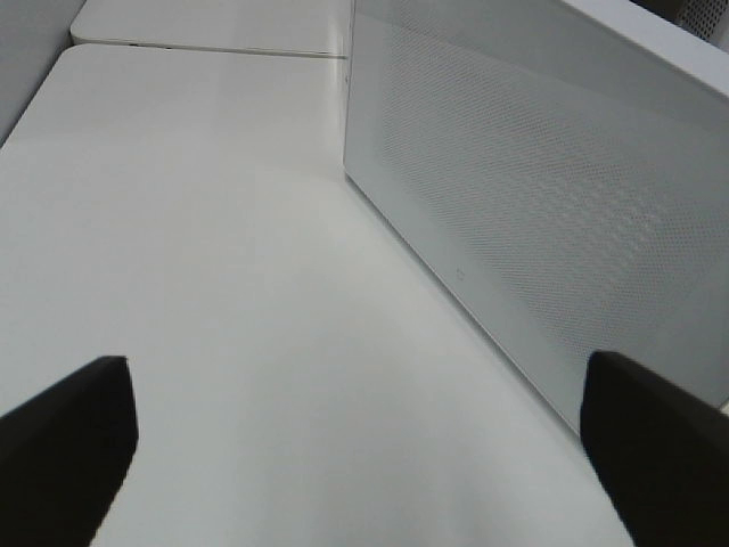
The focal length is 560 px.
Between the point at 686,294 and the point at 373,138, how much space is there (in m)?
0.264

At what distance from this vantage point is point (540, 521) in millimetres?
332

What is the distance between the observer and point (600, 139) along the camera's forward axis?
26.3cm

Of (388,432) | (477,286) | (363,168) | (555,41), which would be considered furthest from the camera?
(363,168)

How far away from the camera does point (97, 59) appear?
634 millimetres

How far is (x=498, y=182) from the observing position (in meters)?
0.338

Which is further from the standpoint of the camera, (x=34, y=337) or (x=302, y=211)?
(x=302, y=211)

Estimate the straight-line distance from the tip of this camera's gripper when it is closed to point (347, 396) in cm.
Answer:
26.7

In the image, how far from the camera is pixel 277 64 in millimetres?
645

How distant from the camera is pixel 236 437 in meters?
0.356

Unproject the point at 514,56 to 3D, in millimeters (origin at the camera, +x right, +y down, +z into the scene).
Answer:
(78, -99, 291)

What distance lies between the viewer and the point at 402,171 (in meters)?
0.429

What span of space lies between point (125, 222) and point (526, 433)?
13.87 inches

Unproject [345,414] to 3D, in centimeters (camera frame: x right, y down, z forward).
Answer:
(-1.1, 10.9, 37.0)

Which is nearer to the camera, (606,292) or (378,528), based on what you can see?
(606,292)

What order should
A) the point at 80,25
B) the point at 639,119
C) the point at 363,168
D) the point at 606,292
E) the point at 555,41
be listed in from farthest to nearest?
the point at 80,25
the point at 363,168
the point at 606,292
the point at 555,41
the point at 639,119

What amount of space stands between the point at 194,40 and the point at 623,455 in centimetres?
67.9

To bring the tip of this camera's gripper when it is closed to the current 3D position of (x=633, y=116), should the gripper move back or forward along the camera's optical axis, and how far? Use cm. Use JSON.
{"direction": "forward", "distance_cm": 12.3}

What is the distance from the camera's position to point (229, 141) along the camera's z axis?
551 mm

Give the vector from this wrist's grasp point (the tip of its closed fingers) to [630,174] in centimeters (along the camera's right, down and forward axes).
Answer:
(12.1, -6.5, 13.5)

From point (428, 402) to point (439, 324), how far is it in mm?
64

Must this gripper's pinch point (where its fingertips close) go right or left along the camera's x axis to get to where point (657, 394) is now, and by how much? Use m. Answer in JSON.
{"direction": "right", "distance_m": 0.051}

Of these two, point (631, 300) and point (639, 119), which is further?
point (631, 300)

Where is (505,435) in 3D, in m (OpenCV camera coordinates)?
(0.092, 0.121, 0.366)

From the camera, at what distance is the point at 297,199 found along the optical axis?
0.501 metres

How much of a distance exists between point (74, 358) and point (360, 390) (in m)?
0.196

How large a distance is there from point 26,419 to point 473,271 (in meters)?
0.335
